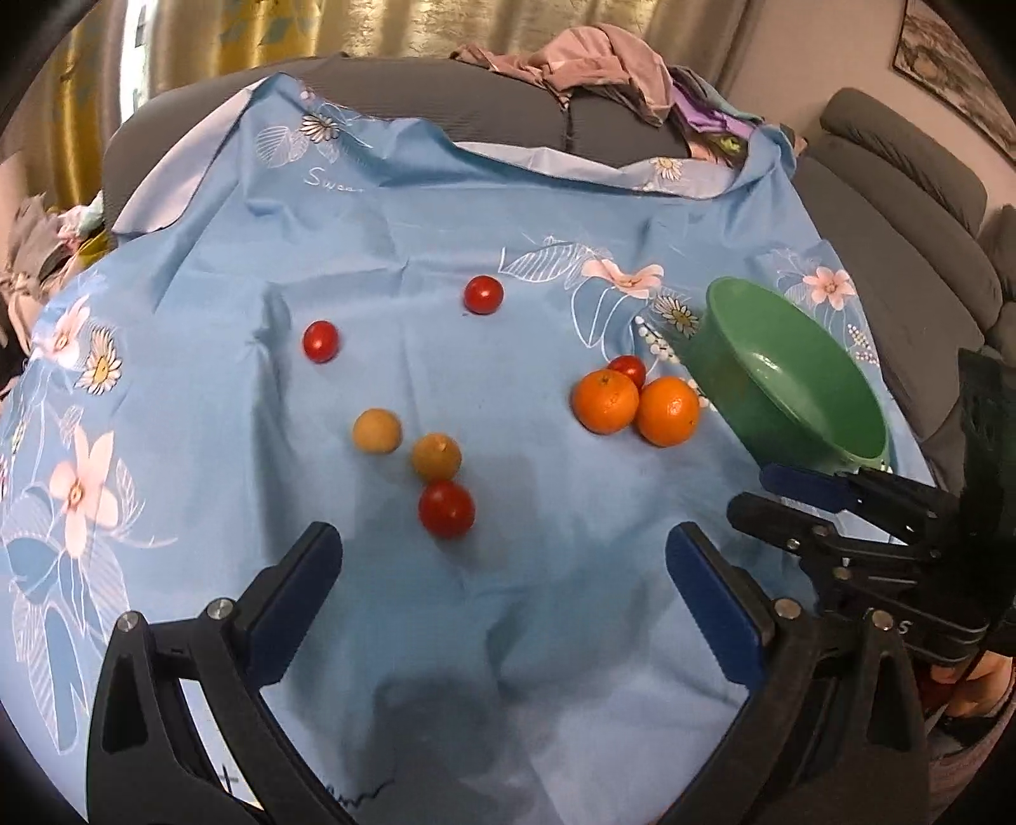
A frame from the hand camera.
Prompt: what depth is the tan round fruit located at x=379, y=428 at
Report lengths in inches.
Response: It's roughly 7.9 inches from the lens.

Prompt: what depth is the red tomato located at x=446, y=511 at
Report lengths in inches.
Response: It's roughly 7.0 inches from the lens.

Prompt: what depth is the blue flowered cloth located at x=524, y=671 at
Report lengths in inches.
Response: It's roughly 5.0 inches from the lens.

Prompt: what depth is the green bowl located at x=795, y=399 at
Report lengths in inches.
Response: It's roughly 12.9 inches from the lens.

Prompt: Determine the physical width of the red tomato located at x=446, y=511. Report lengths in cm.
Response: Around 2.7 centimeters across.

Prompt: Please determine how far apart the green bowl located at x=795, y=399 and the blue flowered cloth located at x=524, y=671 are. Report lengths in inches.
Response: Approximately 14.7 inches.

